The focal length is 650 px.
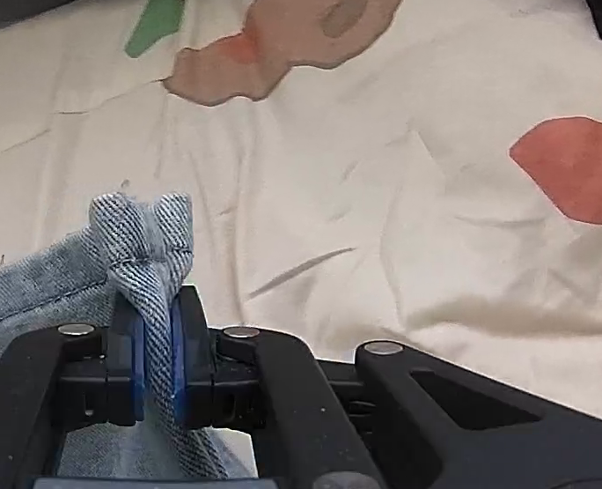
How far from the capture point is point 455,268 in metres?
0.29

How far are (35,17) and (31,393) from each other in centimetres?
39.6

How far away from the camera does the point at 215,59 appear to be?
0.37m

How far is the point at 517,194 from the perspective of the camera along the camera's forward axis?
300 mm

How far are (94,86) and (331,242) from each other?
174mm

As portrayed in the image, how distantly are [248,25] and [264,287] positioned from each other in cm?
16.5

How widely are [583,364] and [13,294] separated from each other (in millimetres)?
255

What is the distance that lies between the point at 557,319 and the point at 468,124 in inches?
4.07

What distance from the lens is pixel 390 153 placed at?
31.8cm

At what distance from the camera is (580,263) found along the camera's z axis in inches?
11.59

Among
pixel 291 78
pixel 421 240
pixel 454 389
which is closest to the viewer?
pixel 454 389

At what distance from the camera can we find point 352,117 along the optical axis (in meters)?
0.33

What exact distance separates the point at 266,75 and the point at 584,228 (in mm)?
191

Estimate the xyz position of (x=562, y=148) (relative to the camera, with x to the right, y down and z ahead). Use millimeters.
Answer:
(130, -42, 300)

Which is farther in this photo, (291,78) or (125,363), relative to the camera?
(291,78)

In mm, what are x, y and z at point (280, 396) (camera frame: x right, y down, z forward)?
(-2, 19, 81)

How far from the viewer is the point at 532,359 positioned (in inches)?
11.33

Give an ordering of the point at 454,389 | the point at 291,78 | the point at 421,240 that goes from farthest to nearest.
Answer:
the point at 291,78
the point at 421,240
the point at 454,389

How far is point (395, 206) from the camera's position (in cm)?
31.0

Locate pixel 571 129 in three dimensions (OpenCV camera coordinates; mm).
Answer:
(136, -51, 300)

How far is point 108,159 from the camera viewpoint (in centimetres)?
33.7

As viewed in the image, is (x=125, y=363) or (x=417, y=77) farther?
(x=417, y=77)
